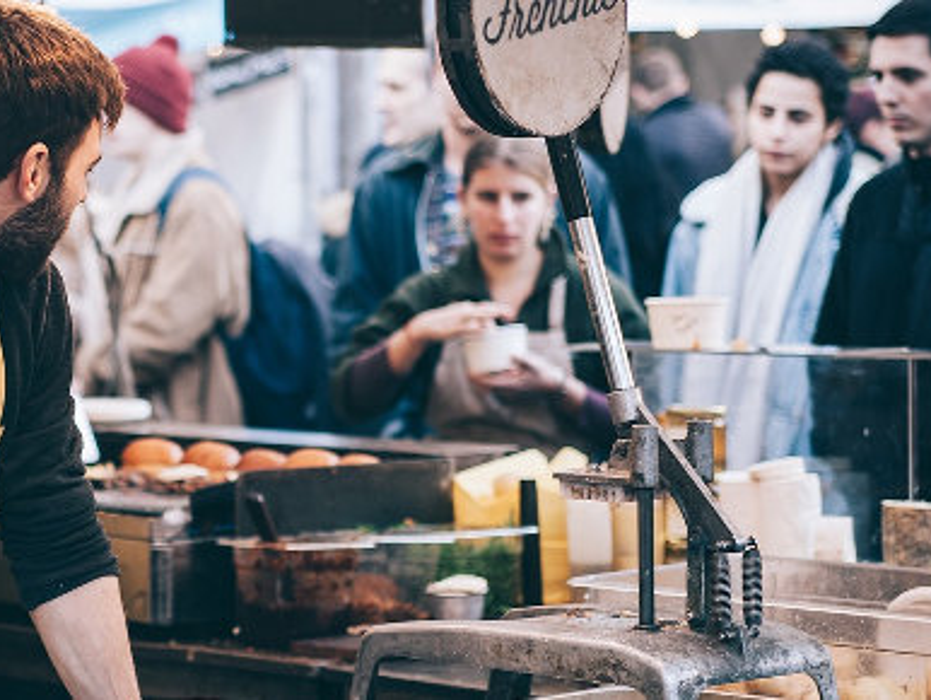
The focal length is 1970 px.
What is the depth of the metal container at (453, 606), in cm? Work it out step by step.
Opposite edges: (428, 607), (485, 607)
Actual span ≈ 9.6 cm
Span in the image = 485 − 428 = 57 px
Distance = focal length × actual span ÷ span in the image = 1970 × 9.6 ÷ 57 = 331.8 cm
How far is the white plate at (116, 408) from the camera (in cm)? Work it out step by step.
Opposite edges: (83, 410), (153, 410)
Actual span ≈ 16.0 cm
Span in the image = 153 − 83 = 70 px
Distance = focal length × actual span ÷ span in the image = 1970 × 16.0 ÷ 70 = 450.3 cm
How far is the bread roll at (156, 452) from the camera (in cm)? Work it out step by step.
Opposite edges: (121, 453), (184, 451)
Actual span ≈ 13.3 cm
Span in the image = √((184 − 121)² + (453 − 451)²) = 63 px
Distance = focal length × actual span ÷ span in the image = 1970 × 13.3 ÷ 63 = 415.9 cm
